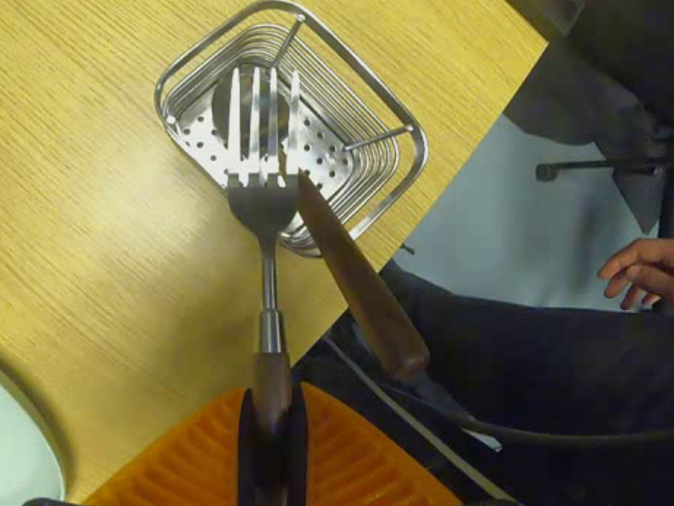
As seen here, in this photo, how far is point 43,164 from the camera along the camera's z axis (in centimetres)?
22.8

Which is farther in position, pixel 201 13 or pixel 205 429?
pixel 201 13

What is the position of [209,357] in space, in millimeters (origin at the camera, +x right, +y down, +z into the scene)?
(-73, 73, 267)

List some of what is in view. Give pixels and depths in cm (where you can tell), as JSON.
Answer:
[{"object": "square wire cutlery holder", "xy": [198, 65]}, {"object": "metal fork", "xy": [265, 212], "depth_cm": 15.9}, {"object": "brown-handled utensil", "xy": [369, 291]}]

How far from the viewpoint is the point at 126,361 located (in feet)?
0.830

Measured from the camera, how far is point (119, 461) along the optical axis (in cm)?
25.6

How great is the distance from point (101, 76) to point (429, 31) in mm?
222

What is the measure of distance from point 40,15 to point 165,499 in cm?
30.2

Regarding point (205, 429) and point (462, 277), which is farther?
point (462, 277)

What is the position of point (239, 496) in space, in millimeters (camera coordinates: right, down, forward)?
(-19, 62, 88)

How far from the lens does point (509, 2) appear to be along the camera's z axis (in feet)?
1.003

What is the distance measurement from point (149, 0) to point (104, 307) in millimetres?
218

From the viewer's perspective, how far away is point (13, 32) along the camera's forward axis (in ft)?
0.686

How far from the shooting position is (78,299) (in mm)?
242

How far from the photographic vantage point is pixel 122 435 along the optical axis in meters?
0.256

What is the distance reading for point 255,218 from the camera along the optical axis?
0.159 m

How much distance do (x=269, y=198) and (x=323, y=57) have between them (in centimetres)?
16.2

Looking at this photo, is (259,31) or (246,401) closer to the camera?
(246,401)
